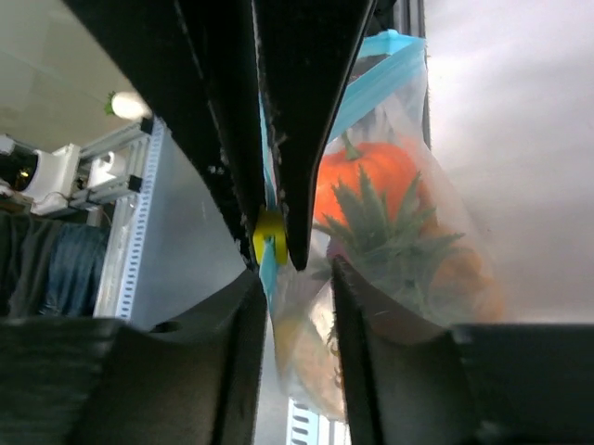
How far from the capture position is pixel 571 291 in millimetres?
271

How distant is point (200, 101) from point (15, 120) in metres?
1.866

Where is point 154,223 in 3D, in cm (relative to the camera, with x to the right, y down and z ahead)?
(-25.4, 0.0, 62.7)

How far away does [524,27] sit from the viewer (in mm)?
348

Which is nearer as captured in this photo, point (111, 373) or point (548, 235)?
point (111, 373)

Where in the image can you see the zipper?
(371, 74)

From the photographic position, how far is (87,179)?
824 mm

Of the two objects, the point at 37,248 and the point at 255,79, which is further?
the point at 37,248

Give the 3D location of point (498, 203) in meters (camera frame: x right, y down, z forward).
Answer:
(0.174, -0.018, 0.317)

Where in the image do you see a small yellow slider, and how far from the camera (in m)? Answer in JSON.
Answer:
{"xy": [269, 235], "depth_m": 0.102}

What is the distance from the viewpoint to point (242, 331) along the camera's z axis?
76mm

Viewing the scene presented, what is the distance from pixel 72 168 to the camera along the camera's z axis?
0.827 m

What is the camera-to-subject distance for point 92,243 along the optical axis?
916 mm

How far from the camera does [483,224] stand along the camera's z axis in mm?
320

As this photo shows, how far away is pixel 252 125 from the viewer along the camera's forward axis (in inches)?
3.39

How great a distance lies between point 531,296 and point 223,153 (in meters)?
0.294

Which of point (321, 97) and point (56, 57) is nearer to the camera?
point (321, 97)

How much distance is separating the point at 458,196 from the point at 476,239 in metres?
0.047
